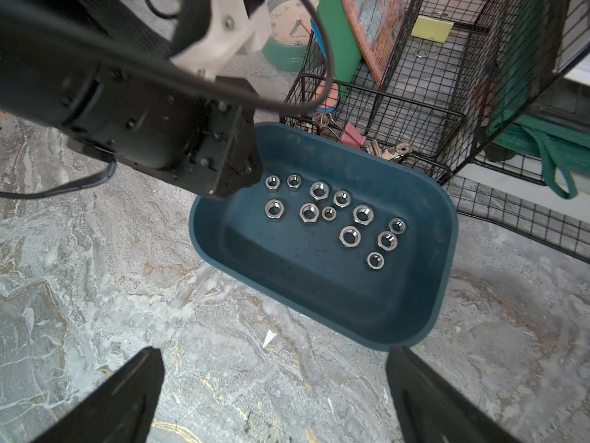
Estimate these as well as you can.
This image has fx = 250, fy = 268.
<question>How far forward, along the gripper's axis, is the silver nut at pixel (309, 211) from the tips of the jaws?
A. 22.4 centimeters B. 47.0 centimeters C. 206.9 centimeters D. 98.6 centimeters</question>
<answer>A.</answer>
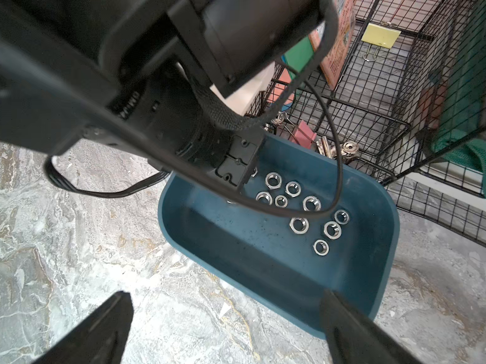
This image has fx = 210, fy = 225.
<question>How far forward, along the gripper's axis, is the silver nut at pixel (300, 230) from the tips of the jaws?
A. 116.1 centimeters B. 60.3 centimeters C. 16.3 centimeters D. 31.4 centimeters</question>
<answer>C.</answer>
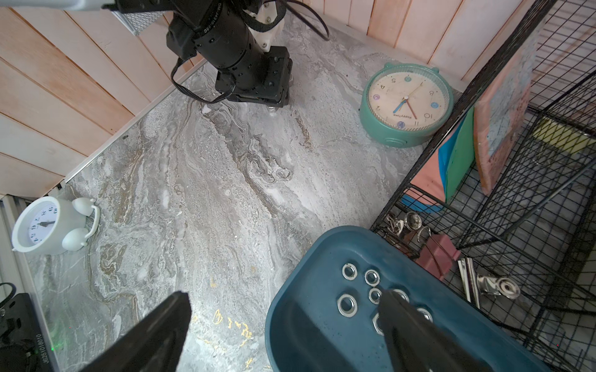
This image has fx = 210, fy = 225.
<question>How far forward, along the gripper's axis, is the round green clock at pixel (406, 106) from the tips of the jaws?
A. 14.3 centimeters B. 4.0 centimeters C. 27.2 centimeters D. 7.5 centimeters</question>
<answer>C.</answer>
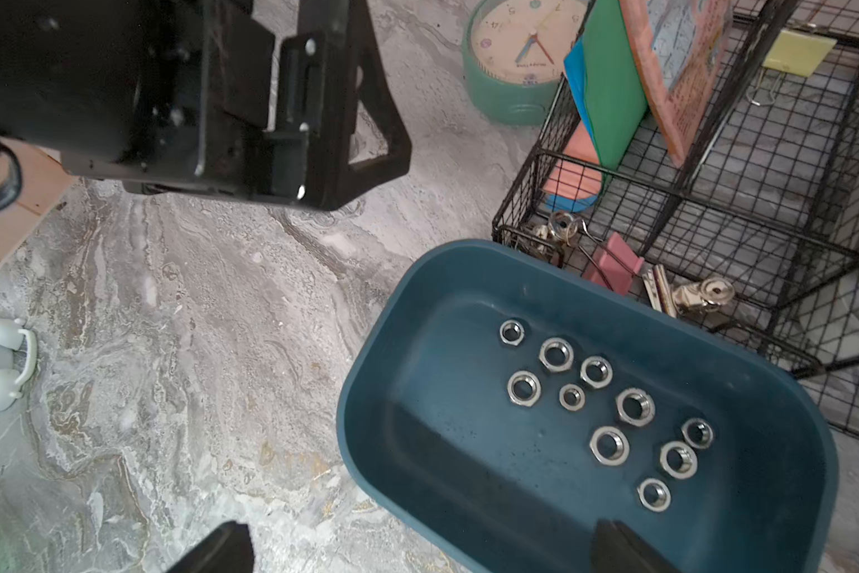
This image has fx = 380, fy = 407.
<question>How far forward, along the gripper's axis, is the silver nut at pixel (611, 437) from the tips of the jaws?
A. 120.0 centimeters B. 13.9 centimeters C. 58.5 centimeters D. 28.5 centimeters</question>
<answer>B.</answer>
